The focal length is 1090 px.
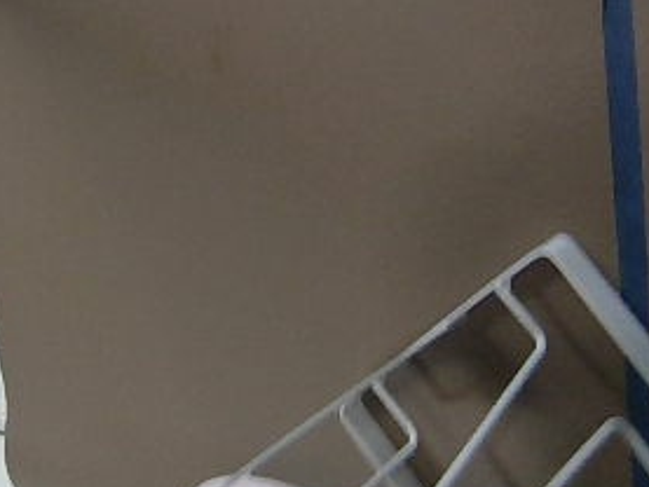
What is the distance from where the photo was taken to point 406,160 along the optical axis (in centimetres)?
42.7

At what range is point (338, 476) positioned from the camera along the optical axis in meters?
0.505

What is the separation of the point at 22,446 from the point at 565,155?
420 mm

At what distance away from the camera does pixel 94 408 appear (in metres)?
0.607

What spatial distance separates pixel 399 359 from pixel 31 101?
24.1 cm

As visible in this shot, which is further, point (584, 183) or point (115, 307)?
point (115, 307)

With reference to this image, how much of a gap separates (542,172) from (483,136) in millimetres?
25

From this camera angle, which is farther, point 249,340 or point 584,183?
point 249,340

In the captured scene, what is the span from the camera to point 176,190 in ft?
1.679

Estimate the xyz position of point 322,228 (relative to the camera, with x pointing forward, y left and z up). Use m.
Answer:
(0.464, 0.001, 0.006)

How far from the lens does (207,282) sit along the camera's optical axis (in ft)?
1.698

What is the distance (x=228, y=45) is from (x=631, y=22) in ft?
0.565

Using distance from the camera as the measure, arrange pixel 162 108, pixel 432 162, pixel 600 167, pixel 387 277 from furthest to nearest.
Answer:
pixel 162 108 > pixel 387 277 > pixel 432 162 > pixel 600 167

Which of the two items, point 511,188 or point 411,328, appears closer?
point 511,188

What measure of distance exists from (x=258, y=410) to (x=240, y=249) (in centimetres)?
8.2

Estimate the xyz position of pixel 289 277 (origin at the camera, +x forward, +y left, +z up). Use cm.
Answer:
(48.4, 1.6, -1.5)

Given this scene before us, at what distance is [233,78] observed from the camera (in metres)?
0.467

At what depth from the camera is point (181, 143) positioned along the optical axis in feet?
1.639

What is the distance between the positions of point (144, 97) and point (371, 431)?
184 millimetres

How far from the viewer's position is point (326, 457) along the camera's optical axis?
0.505 m

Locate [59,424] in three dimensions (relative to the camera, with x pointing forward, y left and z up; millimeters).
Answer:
(634, 156, -108)

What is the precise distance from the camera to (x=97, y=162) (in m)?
0.540

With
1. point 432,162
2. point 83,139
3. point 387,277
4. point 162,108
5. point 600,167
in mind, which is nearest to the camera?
point 600,167
